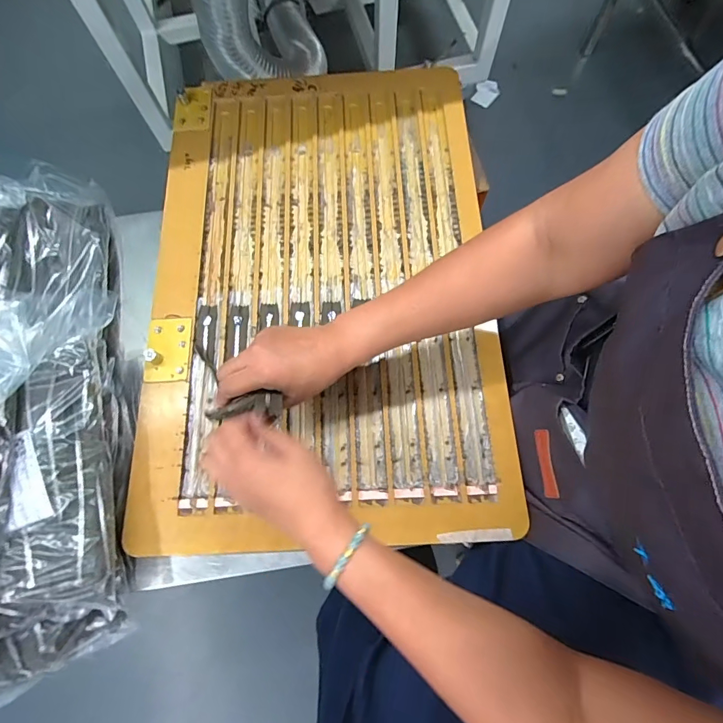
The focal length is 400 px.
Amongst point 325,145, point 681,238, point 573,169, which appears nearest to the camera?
point 681,238

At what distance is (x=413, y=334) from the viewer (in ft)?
1.258

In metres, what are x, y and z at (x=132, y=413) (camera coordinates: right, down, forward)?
(-0.291, 0.065, 0.502)

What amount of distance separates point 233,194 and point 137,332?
0.802ft

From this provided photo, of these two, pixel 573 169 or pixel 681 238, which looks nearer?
pixel 681 238

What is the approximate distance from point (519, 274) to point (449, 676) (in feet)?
1.031

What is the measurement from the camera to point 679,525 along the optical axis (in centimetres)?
20.1

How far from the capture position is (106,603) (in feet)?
1.276

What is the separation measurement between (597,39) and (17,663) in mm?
2185

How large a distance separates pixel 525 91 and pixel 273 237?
1452 mm

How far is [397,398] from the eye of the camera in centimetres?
48.1

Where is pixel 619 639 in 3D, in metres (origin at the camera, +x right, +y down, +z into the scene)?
(0.218, 0.235, 0.333)

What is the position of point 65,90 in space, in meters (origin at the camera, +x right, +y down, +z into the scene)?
(-0.924, -0.846, 1.233)

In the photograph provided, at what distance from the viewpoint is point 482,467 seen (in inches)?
17.88

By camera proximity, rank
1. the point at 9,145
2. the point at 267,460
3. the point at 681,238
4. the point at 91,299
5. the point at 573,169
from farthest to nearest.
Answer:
1. the point at 573,169
2. the point at 9,145
3. the point at 91,299
4. the point at 267,460
5. the point at 681,238

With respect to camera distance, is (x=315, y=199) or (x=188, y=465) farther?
(x=315, y=199)

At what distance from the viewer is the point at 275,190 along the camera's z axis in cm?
58.6

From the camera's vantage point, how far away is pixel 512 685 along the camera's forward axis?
0.251 meters

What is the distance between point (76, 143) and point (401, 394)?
1.585 m

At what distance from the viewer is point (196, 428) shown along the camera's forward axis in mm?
482

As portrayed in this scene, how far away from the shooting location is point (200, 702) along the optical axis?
3.402ft

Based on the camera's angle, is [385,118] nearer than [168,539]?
No

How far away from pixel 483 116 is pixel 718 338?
1613mm
